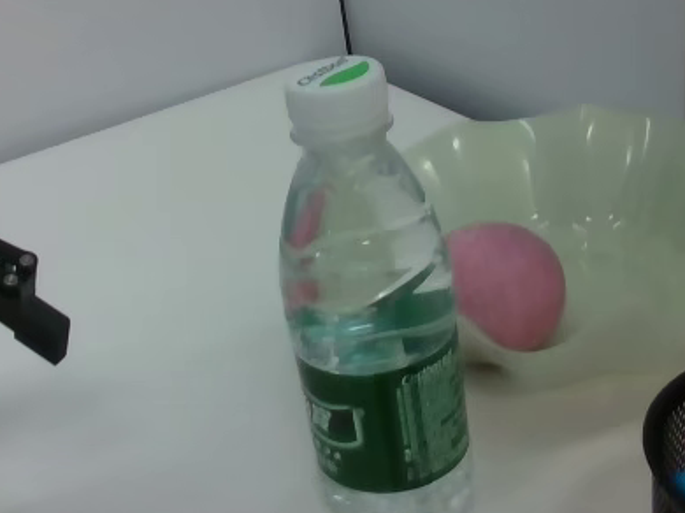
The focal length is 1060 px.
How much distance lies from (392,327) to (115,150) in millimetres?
485

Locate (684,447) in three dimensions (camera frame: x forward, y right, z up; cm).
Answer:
(30.3, 9.5, -5.3)

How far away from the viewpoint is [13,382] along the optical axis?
0.536 meters

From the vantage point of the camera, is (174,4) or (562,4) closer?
(562,4)

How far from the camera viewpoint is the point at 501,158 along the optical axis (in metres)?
0.587

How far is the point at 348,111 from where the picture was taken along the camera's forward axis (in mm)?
325

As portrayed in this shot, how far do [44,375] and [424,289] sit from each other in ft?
0.859

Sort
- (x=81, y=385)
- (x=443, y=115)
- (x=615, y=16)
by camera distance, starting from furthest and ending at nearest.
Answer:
(x=443, y=115), (x=615, y=16), (x=81, y=385)

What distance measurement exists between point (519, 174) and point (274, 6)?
0.347 m

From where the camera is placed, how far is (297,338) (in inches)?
14.50

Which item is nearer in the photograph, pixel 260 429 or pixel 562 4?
pixel 260 429

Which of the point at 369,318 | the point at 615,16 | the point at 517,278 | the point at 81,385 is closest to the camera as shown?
the point at 369,318

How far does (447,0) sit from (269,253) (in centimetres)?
24.6

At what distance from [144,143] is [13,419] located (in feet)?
1.070

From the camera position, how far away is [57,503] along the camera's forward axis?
44.9 centimetres

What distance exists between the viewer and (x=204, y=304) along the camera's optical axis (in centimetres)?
57.6

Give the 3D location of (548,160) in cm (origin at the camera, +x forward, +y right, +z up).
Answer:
(58.5, 11.1, 5.2)

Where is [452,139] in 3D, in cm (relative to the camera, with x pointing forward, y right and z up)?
(59.0, 6.0, 6.4)

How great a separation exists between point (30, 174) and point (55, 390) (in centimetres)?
29.1

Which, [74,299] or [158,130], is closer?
[74,299]

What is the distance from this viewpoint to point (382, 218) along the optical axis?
342mm

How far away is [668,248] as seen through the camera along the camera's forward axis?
54.5 centimetres

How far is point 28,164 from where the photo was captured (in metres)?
0.789
